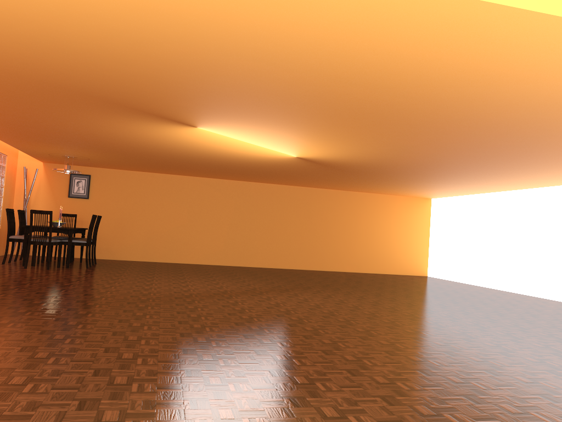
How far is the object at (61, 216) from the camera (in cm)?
775.6
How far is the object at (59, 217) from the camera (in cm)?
724.9
